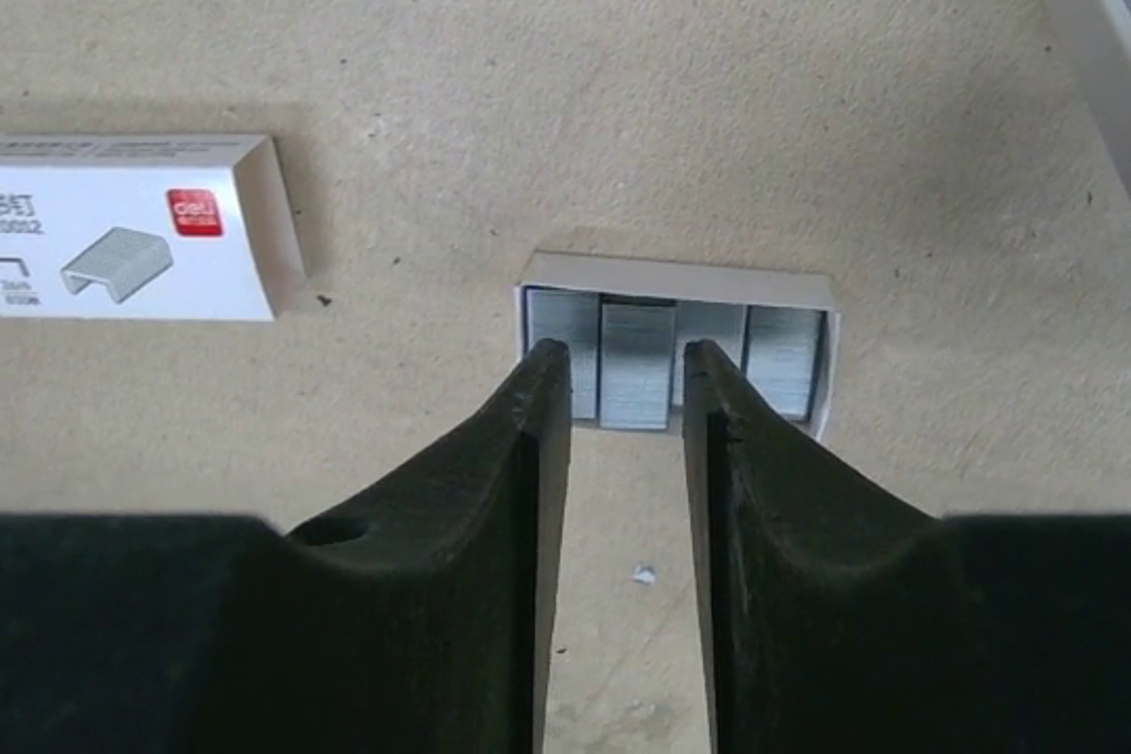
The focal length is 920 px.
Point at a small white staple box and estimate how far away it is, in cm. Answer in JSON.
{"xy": [120, 227], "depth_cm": 15.3}
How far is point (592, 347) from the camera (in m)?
0.161
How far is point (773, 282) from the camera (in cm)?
16.2
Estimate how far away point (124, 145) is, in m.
0.156
